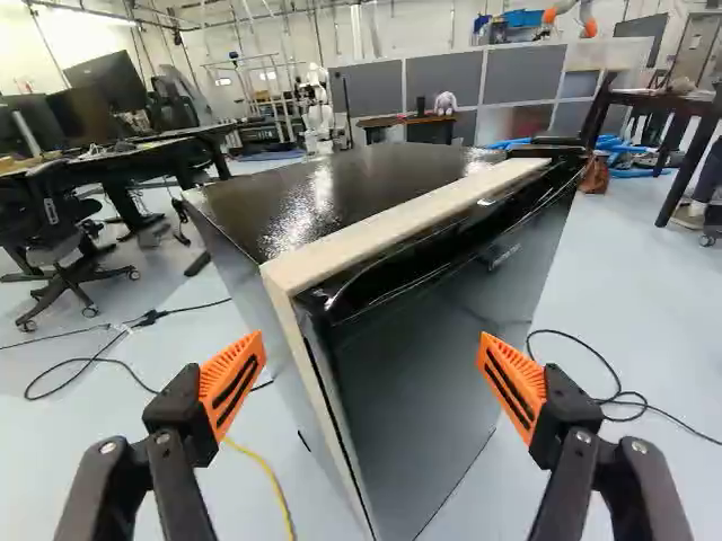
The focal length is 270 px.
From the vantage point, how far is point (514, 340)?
0.518 meters

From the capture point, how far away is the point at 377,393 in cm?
24.4

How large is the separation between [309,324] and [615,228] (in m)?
2.433

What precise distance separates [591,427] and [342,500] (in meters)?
0.818

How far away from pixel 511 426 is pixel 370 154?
2.871 ft

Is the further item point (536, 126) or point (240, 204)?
point (536, 126)

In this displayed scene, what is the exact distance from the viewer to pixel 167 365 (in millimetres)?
1159

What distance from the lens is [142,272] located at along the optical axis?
1.905 m

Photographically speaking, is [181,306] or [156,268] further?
[156,268]

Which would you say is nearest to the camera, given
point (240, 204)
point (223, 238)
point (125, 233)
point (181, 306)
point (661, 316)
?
point (223, 238)

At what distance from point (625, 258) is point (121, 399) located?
2.589 metres

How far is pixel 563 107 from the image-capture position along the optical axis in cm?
301.3

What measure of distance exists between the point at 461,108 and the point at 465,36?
4519 millimetres

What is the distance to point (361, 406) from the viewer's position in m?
0.235

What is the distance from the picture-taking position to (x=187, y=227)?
2.530 meters

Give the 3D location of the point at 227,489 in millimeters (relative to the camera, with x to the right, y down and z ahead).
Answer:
(-416, 591, 757)

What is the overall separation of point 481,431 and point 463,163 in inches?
23.66

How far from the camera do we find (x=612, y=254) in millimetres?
1595

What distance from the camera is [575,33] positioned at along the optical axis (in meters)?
2.842

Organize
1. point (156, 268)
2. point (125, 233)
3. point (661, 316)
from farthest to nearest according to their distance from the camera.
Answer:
point (125, 233) → point (156, 268) → point (661, 316)

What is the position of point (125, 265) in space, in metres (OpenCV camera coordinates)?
(-1.883, -0.136, 2.015)

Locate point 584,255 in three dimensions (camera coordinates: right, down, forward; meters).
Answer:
(1.283, -0.169, 1.613)
